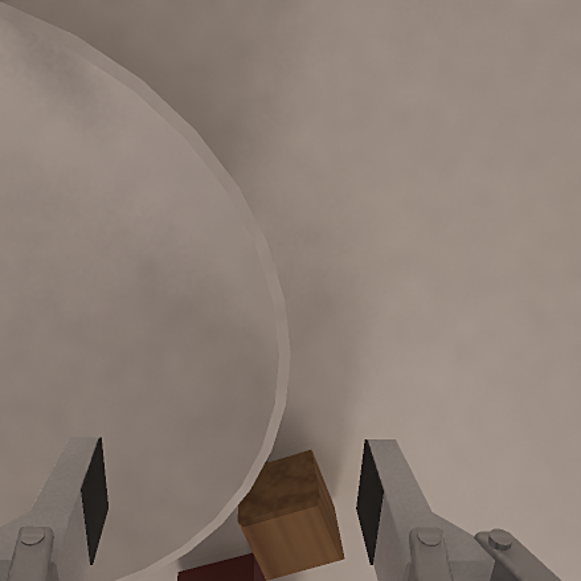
> Quick check: fingertips to the bowl at [31, 293], along the approach axis, how far? No need to be exact.
5 centimetres
> From the wrist cam's point of view, where is the cube at [290, 518] relative to the gripper's aim, horizontally and vertically? No need to be exact.
right: 2 centimetres and down: 4 centimetres
> Does the hand's line of travel pass the bowl at [31, 293] at a distance of 5 centimetres or less? (Y/N)
N
> In tool terms, how much left/right and up/down until the tool tip points at the surface at [388, 348]? No need to be exact.
right: 5 centimetres and up: 1 centimetre
> left or right of the gripper, the surface at [416, 282]?
right
